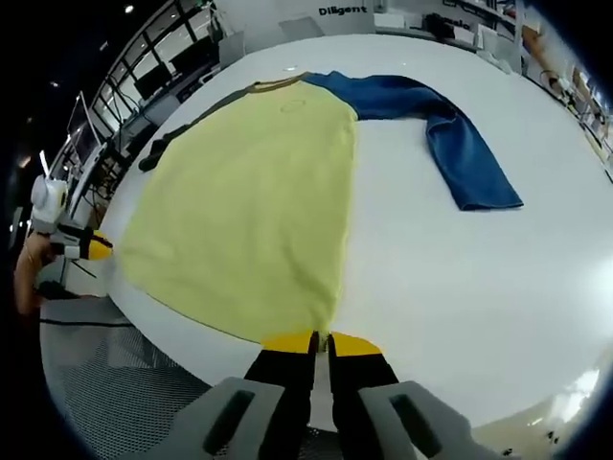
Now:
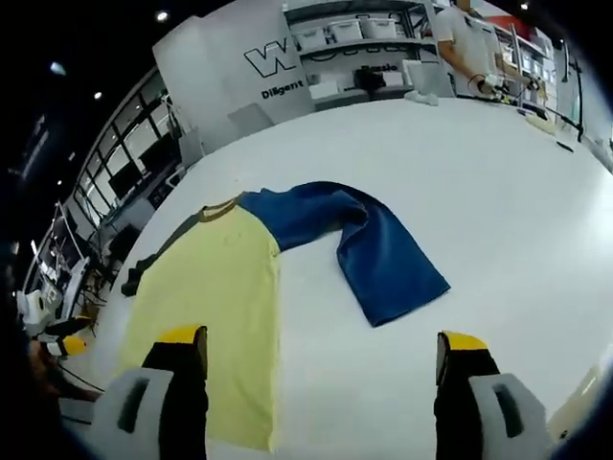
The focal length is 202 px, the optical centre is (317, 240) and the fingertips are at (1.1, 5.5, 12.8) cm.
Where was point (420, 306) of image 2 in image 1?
[499, 208]
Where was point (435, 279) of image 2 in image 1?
[510, 191]
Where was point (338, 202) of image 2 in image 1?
[424, 95]
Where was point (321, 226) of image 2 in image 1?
[405, 109]
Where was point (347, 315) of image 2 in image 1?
[433, 192]
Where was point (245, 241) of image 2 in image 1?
[312, 108]
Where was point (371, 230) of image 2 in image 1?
[455, 128]
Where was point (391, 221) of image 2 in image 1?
[472, 131]
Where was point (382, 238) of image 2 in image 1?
[466, 139]
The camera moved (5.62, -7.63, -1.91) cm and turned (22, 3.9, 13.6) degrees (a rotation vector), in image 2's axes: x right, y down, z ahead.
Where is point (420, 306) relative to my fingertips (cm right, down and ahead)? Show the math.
Match in image 1: (499, 208)
Lens distortion: too large to triangulate
Depth by eye ≈ 16.7 cm
Right of the camera ≈ 9.7 cm
Down from the camera ≈ 6.2 cm
Offset = (right, down, depth) - fingertips = (9.7, 6.2, 16.7) - (1.1, 5.5, 12.8) = (8.6, 0.7, 3.9) cm
Between the fingers? no
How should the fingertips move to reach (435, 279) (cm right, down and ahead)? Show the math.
Match in image 1: (510, 191)
Lens distortion: too large to triangulate
Depth by eye ≈ 17.8 cm
Right of the camera ≈ 12.0 cm
Down from the camera ≈ 4.0 cm
Offset = (right, down, depth) - fingertips = (12.0, 4.0, 17.8) - (1.1, 5.5, 12.8) = (10.9, -1.5, 5.0) cm
Between the fingers? no
